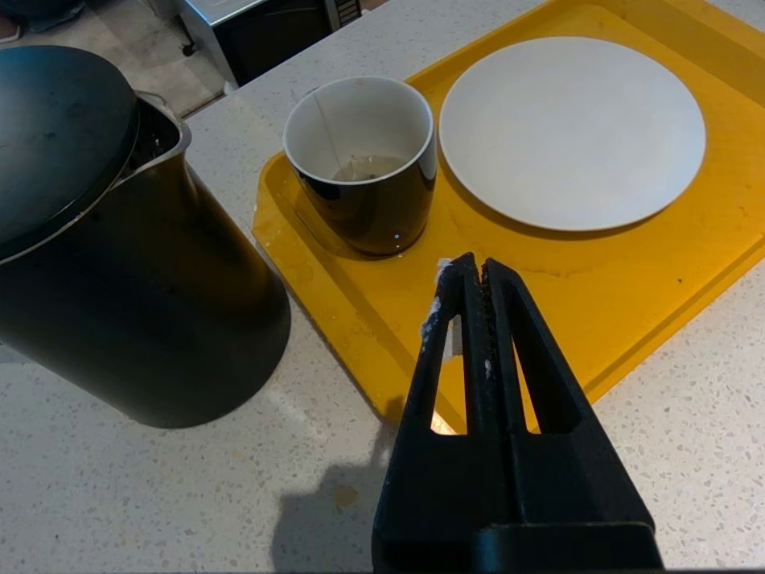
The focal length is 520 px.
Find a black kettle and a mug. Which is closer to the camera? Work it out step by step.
Black kettle: at (88, 264), depth ≈ 20.1 cm
Mug: at (360, 121), depth ≈ 34.2 cm
Depths: 20.1 < 34.2
Closer to the camera: black kettle
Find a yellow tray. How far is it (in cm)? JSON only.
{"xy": [621, 282], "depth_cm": 35.6}
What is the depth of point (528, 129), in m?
0.41
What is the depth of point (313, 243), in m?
0.36
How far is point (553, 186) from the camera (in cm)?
38.4
